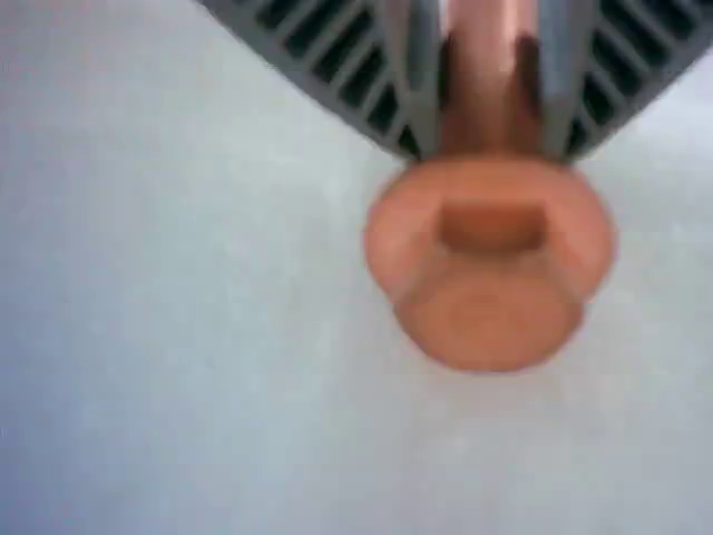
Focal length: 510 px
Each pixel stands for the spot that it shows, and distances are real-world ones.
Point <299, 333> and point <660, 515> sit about 15.7 cm from each other.
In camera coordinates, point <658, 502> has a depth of 18.2 cm.
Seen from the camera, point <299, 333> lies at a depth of 14.4 cm.
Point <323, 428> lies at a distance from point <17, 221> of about 11.2 cm.
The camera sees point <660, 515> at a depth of 18.8 cm.
